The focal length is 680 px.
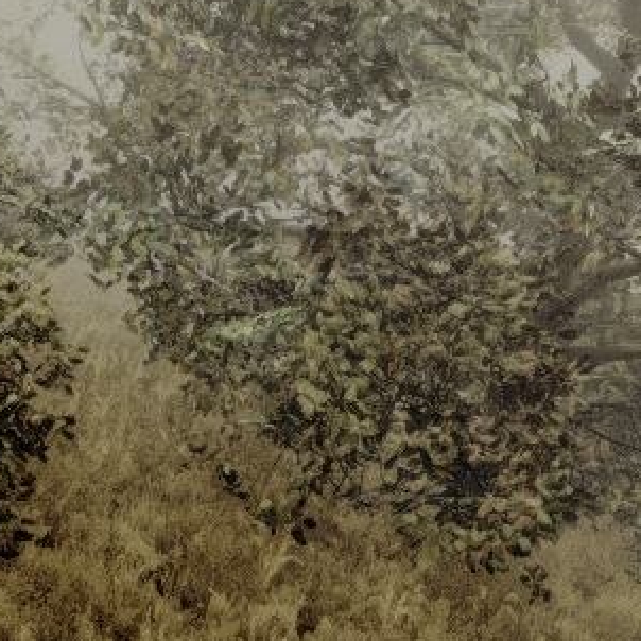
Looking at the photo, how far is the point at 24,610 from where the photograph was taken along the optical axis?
4.03 meters

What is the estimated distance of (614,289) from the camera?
816cm

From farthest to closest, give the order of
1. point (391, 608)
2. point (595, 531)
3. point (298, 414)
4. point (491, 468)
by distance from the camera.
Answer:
point (595, 531) → point (491, 468) → point (298, 414) → point (391, 608)

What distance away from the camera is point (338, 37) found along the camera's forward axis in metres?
5.02

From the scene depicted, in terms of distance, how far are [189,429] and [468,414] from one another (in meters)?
2.91

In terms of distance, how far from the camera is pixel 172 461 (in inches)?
279

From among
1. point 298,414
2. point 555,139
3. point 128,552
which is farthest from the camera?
point 298,414

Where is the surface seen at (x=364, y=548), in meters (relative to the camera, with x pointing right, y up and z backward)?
(0.38, -2.37, -7.47)

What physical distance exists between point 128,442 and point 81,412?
80 cm

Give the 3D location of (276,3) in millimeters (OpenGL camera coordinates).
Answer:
(-319, 2176, -4527)

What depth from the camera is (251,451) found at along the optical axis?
7.74 m

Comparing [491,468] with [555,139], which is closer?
[555,139]

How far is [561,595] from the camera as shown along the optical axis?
751 centimetres

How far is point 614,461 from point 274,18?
729 cm

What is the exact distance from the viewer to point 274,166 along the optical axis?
19.6 feet

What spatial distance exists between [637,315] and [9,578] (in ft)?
23.8

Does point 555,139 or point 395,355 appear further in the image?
point 395,355

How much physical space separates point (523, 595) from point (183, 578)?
3.14 metres

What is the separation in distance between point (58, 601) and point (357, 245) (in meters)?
3.53

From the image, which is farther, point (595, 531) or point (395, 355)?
point (595, 531)

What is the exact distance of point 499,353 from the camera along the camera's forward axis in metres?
6.50

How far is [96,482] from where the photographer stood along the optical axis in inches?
232

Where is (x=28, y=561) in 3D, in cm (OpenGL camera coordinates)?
(-203, -166, -452)
